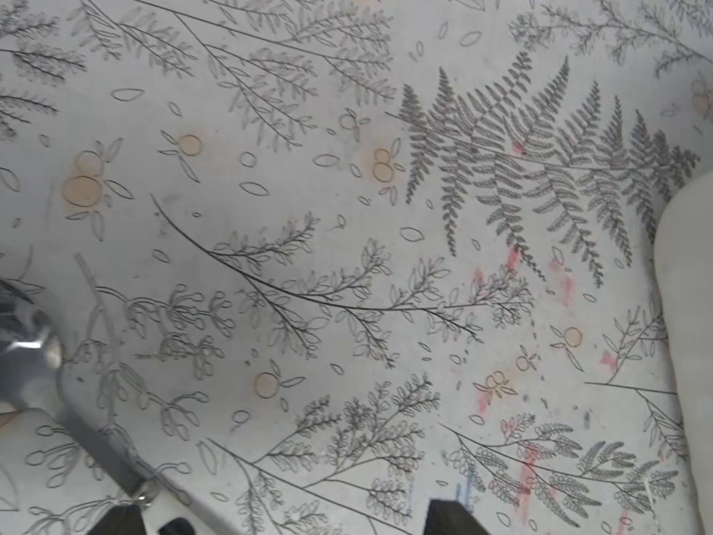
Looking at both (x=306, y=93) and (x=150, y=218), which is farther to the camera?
(x=306, y=93)

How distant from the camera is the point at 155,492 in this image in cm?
13.1

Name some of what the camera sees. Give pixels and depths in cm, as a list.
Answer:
- cow-patterned steel spoon [2,355]: 11.2 cm

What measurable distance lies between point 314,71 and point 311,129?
0.078 ft

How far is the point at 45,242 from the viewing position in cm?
13.3

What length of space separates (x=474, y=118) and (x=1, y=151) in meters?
0.188

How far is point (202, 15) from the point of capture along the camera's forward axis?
6.51 inches

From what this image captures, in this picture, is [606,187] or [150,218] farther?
[606,187]

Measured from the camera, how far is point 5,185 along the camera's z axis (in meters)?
0.131

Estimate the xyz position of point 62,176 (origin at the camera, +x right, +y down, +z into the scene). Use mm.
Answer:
(-104, -31, 138)

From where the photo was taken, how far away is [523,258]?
0.203 meters

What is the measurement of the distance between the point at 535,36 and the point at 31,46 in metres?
0.216

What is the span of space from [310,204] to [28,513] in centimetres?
13.9

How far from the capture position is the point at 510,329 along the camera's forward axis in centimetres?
19.5

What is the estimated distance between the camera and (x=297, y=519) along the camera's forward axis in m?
0.153

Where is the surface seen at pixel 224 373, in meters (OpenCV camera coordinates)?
(-0.048, 0.036, 0.150)

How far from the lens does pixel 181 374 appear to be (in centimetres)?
14.4
